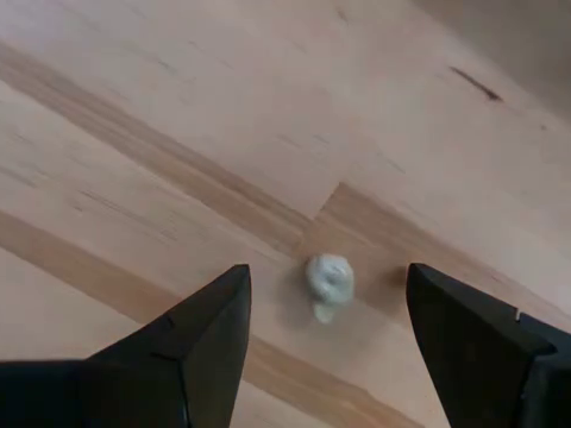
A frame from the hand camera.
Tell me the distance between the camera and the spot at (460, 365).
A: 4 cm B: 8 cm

B: 8 cm

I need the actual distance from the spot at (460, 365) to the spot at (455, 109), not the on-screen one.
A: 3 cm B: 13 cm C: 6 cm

C: 6 cm

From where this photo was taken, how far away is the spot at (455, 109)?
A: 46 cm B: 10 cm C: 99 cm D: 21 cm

B: 10 cm

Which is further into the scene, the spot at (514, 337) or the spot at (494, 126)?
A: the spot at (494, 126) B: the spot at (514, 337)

A: the spot at (494, 126)

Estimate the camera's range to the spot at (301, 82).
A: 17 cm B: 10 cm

B: 10 cm

